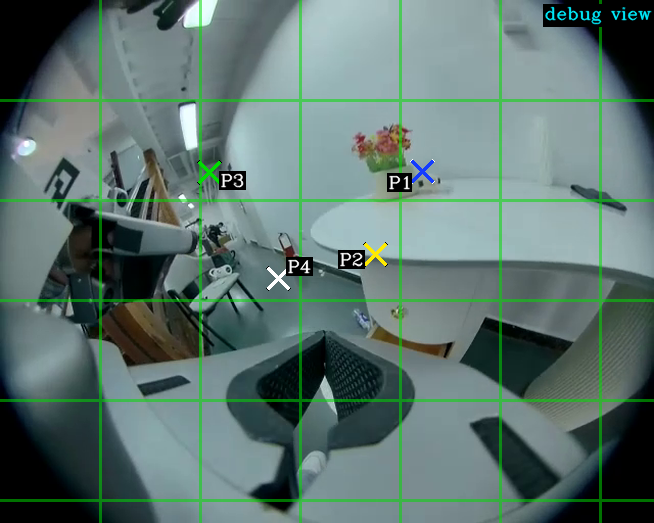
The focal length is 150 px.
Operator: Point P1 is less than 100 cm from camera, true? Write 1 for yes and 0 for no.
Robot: 1
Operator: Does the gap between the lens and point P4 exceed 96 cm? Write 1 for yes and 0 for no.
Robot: 1
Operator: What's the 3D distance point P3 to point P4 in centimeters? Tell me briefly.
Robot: 360.2 cm or so.
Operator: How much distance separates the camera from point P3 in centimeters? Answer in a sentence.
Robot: That's 298.6 cm.
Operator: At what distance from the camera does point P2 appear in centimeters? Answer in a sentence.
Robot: Its depth is about 17.1 cm.
